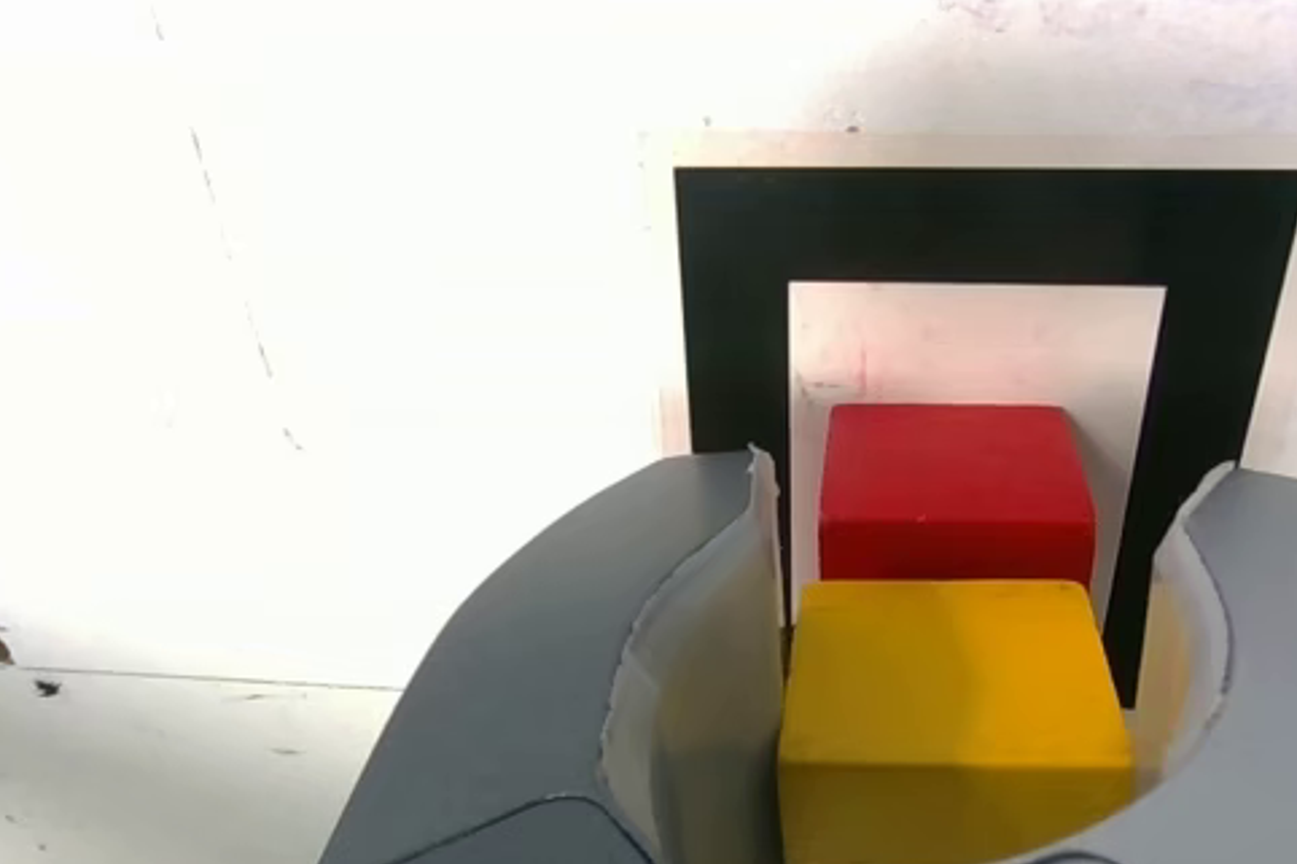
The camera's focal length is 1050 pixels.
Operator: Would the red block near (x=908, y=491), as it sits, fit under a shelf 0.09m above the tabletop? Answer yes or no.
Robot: yes
